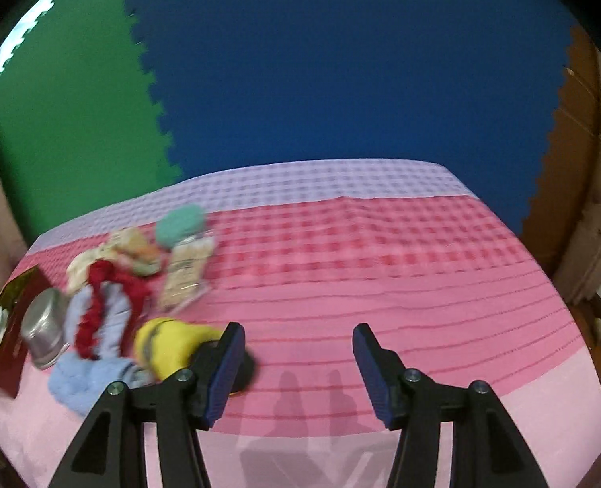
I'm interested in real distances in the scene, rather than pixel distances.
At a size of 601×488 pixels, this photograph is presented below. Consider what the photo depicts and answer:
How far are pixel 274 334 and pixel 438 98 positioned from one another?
1.663 ft

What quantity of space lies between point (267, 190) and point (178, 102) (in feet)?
0.88

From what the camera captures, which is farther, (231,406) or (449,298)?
(449,298)

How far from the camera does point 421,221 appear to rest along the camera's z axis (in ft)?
0.93

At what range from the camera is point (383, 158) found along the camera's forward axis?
0.46 m

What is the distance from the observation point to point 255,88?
14.92 inches

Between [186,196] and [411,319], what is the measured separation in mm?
412

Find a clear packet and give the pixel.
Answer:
(187, 269)

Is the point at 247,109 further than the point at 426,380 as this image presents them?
Yes

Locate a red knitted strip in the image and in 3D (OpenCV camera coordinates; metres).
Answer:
[99,309], at (-0.190, 0.058, 0.168)

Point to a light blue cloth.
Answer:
(83, 378)

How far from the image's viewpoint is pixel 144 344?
0.14m

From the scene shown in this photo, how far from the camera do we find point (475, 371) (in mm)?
128

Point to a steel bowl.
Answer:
(45, 329)

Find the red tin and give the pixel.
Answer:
[10,345]

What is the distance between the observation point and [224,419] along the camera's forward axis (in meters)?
0.13

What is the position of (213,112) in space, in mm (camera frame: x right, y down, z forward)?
(-164, -255, 402)

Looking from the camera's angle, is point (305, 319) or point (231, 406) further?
point (305, 319)

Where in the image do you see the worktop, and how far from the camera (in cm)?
(382,273), 21.9 cm

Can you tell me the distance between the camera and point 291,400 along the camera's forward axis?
14.0cm

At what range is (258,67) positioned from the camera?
0.35 meters

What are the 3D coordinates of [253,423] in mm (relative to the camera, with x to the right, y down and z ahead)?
(-31, 118, 128)
